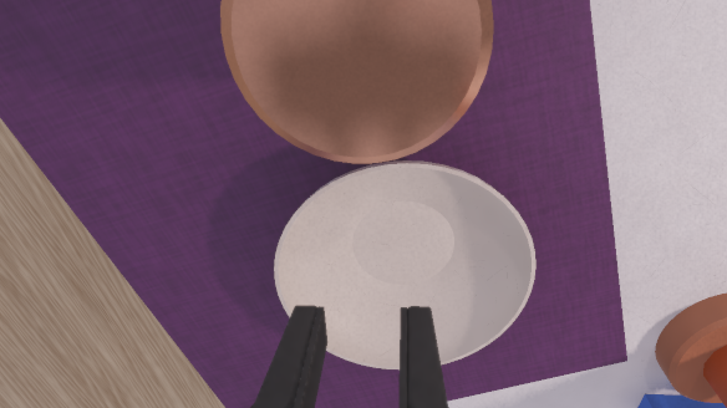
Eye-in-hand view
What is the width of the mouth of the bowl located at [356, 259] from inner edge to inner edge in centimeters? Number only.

14

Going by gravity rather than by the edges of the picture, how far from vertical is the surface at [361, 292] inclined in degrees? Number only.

62

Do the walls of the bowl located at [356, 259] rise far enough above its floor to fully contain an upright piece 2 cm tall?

Yes

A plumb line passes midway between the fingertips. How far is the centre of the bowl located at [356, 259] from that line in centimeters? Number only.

9

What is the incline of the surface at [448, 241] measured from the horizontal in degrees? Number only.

2

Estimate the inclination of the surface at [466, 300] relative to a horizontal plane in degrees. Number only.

34

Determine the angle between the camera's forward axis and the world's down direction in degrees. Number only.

31

